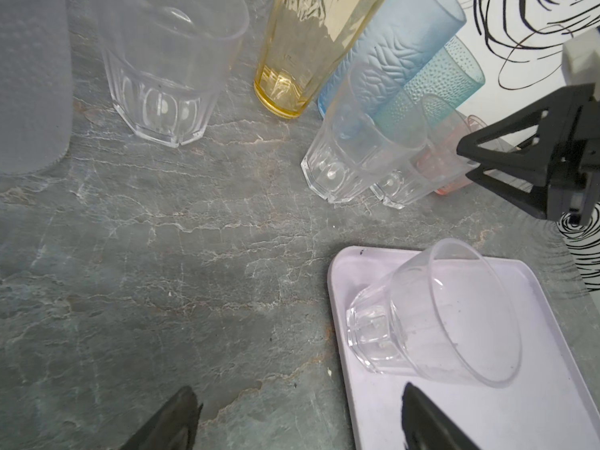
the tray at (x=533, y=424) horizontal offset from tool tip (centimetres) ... right 25.4
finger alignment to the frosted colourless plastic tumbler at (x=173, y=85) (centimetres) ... left 7.6, up 9.5
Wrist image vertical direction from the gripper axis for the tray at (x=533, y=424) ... down
